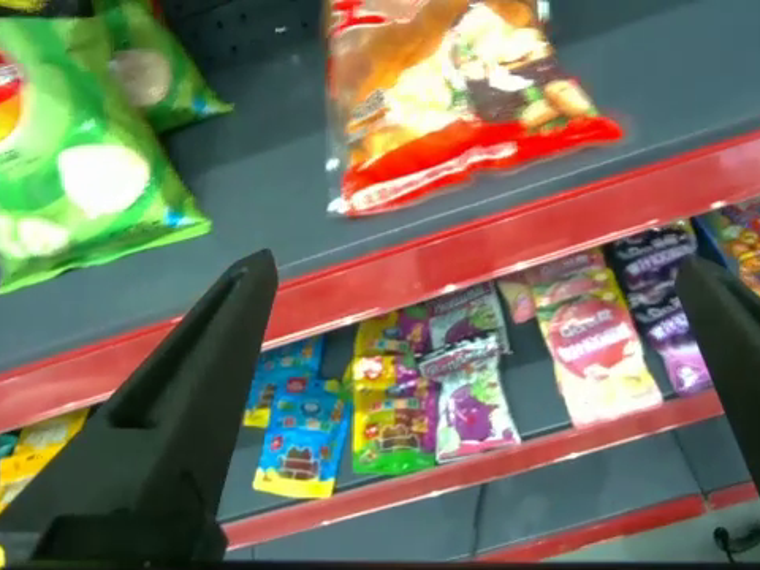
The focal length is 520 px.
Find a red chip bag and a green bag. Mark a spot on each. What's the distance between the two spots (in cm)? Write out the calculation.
Red chip bag: at (458, 102), depth ~ 30.3 cm
Green bag: at (84, 198), depth ~ 35.0 cm
Difference in the image plane ~ 25.5 cm
Depth difference = 35.0 - 30.3 = 4.7 cm
Distance = sqrt(difference in the image plane**2 + depth difference**2) = sqrt(25.5**2 + 4.7**2) = 25.9 cm
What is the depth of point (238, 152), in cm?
41.6
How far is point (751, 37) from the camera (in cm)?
34.3
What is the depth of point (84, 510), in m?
0.07
